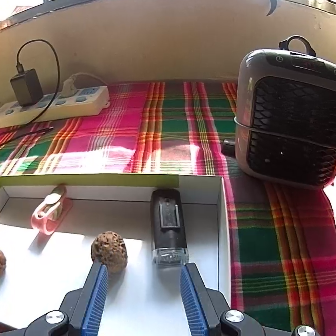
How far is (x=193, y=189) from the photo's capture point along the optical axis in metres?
0.214

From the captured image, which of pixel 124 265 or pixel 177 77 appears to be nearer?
pixel 124 265

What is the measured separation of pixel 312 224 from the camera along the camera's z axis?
0.666 feet

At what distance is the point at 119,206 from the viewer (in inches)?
8.94

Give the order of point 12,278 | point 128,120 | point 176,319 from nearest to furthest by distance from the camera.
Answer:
point 176,319, point 12,278, point 128,120

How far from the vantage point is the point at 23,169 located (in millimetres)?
291

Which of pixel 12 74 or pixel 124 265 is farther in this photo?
pixel 12 74

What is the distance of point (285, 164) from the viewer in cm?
21.8

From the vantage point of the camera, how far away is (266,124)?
0.205 m

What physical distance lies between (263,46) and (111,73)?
0.313 meters

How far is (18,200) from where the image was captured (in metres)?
0.242

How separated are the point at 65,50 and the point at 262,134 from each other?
437 mm

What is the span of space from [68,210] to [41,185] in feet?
0.133

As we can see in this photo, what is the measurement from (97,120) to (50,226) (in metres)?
0.213

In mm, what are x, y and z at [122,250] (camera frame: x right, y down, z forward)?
(-33, 59, 168)

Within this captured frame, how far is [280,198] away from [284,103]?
9.5 cm

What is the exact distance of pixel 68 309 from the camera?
0.073 meters

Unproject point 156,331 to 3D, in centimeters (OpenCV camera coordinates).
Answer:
(-0.6, 10.9, 13.9)

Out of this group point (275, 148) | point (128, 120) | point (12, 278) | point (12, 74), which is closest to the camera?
point (12, 278)

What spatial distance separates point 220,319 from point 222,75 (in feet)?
1.572

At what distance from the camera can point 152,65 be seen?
1.557 ft

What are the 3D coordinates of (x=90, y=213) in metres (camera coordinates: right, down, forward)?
(-0.073, 0.042, 0.222)

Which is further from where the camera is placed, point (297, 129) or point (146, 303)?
point (297, 129)
